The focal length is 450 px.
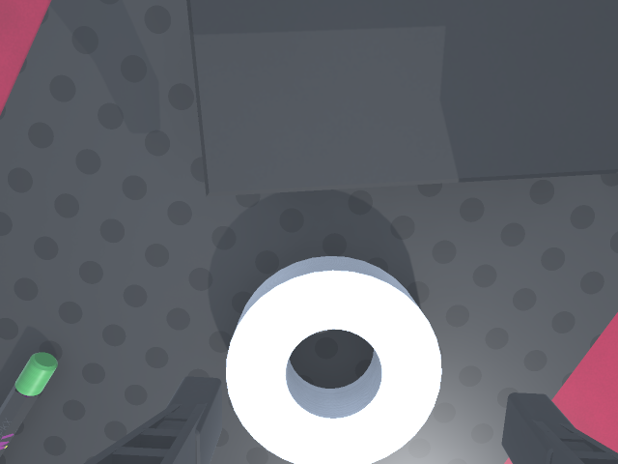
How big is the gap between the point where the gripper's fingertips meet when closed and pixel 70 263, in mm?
116

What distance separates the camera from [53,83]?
0.491ft

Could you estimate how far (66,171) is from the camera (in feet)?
0.509

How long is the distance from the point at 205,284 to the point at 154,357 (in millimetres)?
35

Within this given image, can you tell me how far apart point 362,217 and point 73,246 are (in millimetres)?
103

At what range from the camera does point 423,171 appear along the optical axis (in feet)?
0.264

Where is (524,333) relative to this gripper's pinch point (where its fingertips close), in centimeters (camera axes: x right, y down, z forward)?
(6.7, -0.7, 5.7)

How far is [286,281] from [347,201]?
0.120 ft

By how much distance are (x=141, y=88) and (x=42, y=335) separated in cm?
9.7

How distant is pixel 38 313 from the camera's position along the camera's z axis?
165mm

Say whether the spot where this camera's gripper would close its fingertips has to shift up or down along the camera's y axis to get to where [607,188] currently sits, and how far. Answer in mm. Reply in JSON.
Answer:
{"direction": "up", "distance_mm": 59}

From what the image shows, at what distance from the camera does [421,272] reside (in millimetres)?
162

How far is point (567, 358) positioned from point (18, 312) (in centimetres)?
20.4

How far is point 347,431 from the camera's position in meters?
0.153

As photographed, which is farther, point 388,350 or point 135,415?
point 135,415

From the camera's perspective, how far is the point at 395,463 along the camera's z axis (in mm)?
177

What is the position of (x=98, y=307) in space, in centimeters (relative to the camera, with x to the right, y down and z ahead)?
(-7.7, 2.8, 16.4)

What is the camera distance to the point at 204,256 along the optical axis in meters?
0.161

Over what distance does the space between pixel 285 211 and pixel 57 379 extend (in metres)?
0.107

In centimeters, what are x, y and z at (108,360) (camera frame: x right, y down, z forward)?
(-7.5, 4.8, 16.8)

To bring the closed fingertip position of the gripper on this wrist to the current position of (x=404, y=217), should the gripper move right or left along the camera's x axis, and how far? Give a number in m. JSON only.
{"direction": "right", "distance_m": 0.021}

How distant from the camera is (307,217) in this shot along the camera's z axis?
6.24 inches

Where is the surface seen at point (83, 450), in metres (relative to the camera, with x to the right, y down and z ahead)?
(-0.088, 0.085, 0.175)
